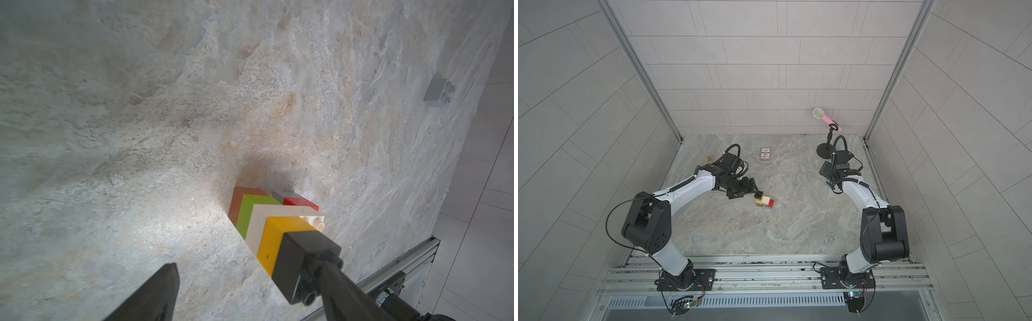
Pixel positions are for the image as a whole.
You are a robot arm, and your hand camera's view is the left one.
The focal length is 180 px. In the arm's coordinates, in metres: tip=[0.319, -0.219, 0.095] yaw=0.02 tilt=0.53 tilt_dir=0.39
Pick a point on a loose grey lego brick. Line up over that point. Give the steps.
Loose grey lego brick: pixel (439, 93)
Going straight down, the gripper lands at: (207, 206)
Gap right in the picture ~ 0.360 m
Gap up in the picture ~ 0.100 m
Picture right, in the arm's axes = (cos(yaw), sin(yaw)) = (cos(0.02), sin(0.02)) = (1.000, 0.020)
Picture up, in the arm's axes = (-sin(yaw), cos(yaw)) = (-0.020, 1.000)
Move = gap right * picture right + gap up * picture up = 0.360 * (1.000, 0.020) + 0.100 * (-0.020, 1.000) = (0.358, 0.107) m
Target = tip + move = (0.319, -0.219) + (0.358, 0.107) = (0.677, -0.112) m
Length of the move = sqrt(0.358**2 + 0.107**2) = 0.374 m
Lined up to begin with (within 0.02 m)? 0.374 >= 0.02, so no
